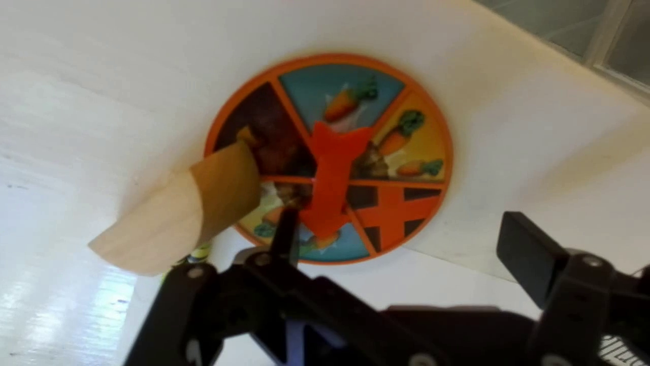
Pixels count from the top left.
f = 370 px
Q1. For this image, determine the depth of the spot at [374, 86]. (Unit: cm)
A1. Approximately 12.9 cm

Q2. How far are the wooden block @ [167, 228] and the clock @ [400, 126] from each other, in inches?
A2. Approximately 3.6 in

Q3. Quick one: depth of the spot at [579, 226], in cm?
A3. Approximately 17.7 cm

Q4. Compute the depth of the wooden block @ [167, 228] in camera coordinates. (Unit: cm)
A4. Approximately 13.0 cm

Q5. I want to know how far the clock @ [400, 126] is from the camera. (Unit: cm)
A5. Approximately 13.9 cm

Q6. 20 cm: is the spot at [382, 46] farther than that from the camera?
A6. No

